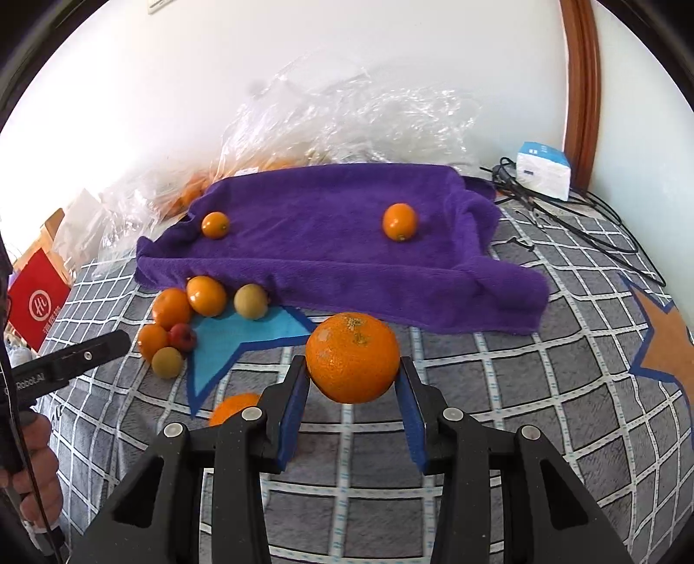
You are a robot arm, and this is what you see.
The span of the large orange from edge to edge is 38 mm.
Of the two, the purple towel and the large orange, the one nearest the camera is the large orange.
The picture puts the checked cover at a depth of 119 mm.
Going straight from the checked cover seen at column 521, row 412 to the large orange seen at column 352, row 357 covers 107 mm.
